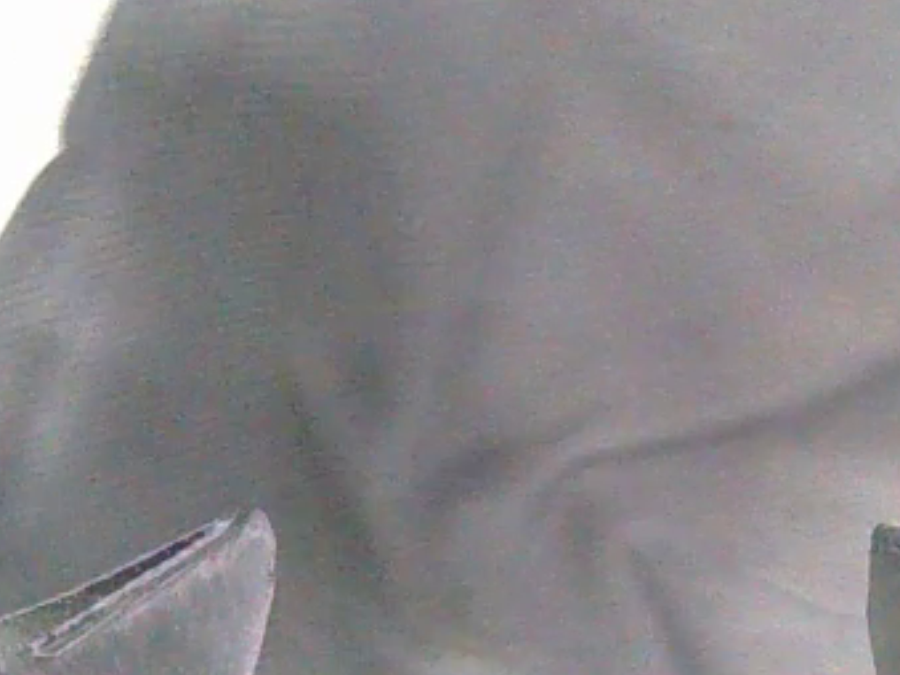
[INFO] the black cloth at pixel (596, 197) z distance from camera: 163 millimetres
